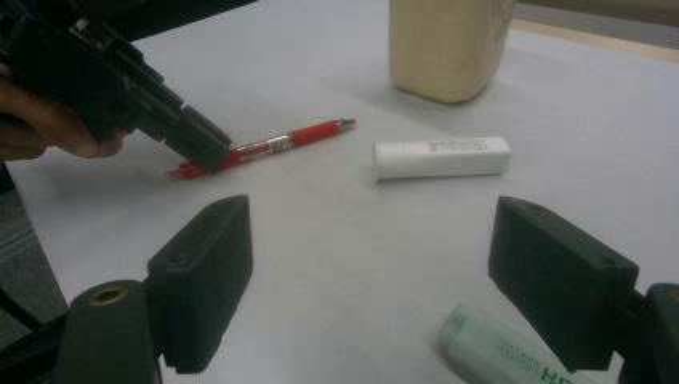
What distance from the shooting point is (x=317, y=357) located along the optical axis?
15.9cm

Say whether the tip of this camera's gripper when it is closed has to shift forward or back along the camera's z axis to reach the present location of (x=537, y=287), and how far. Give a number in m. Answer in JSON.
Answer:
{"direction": "back", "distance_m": 0.030}

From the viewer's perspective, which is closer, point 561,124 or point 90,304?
point 90,304

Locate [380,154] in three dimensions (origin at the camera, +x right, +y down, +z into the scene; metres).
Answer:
(0.027, -0.024, 0.225)

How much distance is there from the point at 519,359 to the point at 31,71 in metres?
0.261

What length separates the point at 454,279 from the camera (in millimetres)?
184

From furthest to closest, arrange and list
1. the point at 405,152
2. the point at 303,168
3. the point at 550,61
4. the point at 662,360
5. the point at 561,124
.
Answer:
the point at 550,61, the point at 561,124, the point at 303,168, the point at 405,152, the point at 662,360

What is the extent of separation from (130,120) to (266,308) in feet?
0.423

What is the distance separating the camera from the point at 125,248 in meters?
0.211

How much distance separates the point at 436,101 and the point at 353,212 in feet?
0.501

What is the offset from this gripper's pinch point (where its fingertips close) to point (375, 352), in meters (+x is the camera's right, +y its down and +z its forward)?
(0.008, 0.067, 0.047)

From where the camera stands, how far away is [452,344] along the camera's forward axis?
0.486 feet

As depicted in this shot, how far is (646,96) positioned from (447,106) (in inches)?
6.69

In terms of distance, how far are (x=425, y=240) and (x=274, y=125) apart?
0.549ft

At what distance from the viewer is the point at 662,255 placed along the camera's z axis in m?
0.186

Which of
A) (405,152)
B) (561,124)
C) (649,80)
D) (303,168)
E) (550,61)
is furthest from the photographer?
(550,61)

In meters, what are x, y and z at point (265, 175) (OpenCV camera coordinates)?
(-0.054, -0.012, 0.253)

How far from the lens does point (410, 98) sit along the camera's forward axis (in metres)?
0.319

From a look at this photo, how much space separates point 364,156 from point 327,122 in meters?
0.057

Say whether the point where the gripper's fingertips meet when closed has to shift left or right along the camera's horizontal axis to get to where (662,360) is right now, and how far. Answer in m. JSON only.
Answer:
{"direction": "right", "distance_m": 0.042}

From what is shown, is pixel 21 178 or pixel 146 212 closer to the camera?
pixel 146 212

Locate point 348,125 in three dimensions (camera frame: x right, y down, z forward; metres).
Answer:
(0.008, -0.055, 0.287)

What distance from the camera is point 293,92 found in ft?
1.122

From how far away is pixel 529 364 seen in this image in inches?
5.39

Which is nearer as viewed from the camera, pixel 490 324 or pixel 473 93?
pixel 490 324

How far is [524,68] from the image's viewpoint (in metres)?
0.350

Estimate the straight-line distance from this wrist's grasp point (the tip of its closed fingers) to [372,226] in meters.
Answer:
0.102
